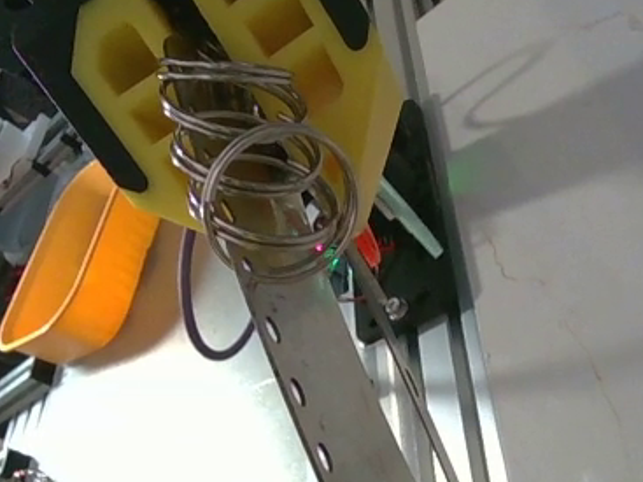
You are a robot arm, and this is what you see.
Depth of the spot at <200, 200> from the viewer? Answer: 10.0 cm.
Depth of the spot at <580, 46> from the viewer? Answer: 43.6 cm.
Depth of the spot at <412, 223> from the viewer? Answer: 42.8 cm.
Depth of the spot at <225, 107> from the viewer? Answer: 11.7 cm.
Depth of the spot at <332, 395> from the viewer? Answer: 9.8 cm.
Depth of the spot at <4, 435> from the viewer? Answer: 77.8 cm.
